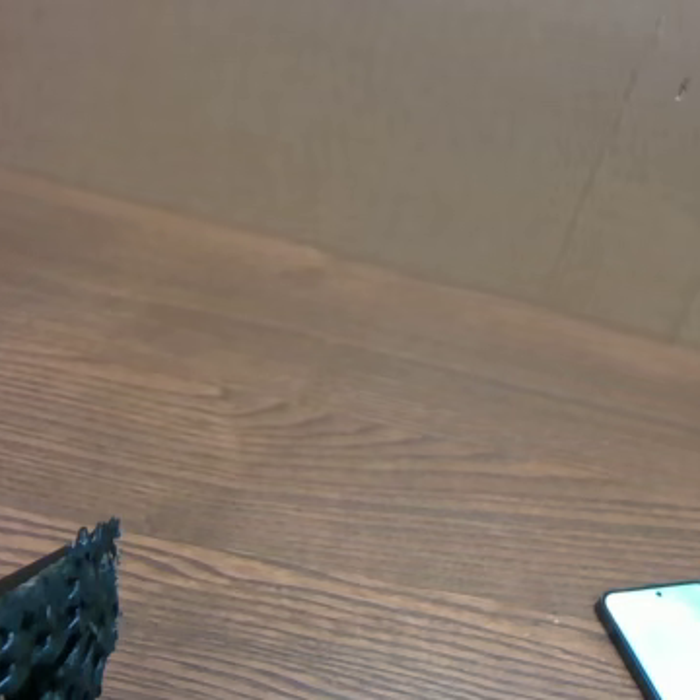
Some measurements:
**Looking at the image, does the bright phone sit to the right of the end effector? Format: JSON**
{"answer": true}

**How much up-down offset separates the bright phone from the TCP's approach line in the tool frame (millimeters)? Format: JSON Positive means down.**
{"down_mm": 190}

**Suppose you drive the end effector forward by 360 millimetres. Would you still come up short of the bright phone? Format: JSON**
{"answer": false}

